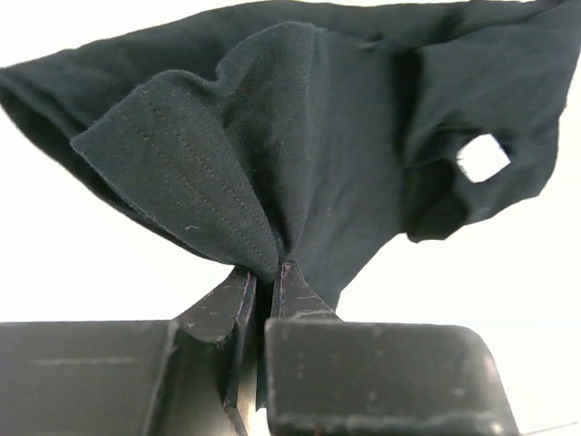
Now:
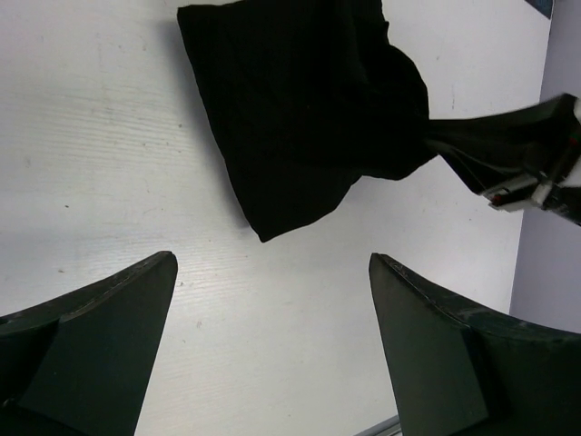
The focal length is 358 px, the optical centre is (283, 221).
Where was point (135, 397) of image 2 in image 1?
on the gripper
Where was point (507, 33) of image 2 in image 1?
out of view
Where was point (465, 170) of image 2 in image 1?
moved
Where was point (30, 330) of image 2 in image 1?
on the gripper
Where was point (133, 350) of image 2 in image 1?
on the gripper
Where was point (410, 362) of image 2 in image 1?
on the gripper
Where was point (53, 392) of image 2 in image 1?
on the gripper
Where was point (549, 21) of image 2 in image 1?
out of view
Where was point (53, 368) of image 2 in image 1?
on the gripper
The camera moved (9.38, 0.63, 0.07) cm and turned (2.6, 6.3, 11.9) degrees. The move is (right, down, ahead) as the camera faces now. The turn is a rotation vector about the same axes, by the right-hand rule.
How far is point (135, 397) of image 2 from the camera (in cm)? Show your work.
Match in image 1: it moves with the camera, so can't triangulate
Depth ≈ 11.3 cm
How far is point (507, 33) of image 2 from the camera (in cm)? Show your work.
Match in image 1: out of view, so can't triangulate
Depth ≈ 56.3 cm
